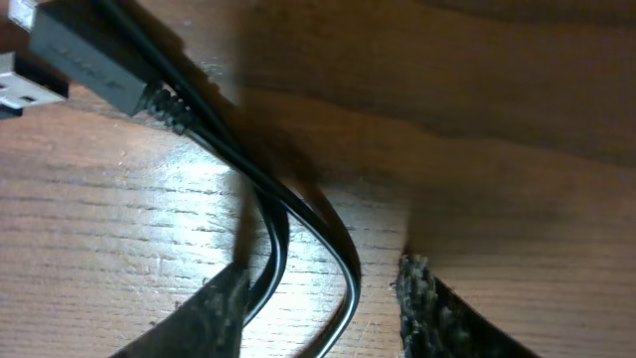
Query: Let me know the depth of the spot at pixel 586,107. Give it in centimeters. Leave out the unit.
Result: 7.6
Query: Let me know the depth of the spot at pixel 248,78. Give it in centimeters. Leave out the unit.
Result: 7.3
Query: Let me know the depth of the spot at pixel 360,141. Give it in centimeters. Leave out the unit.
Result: 8.0
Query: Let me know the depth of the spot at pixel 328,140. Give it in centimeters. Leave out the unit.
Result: 7.9
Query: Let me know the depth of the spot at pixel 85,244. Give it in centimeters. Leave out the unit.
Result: 9.2
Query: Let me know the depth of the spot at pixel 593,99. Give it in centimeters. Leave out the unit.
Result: 7.6
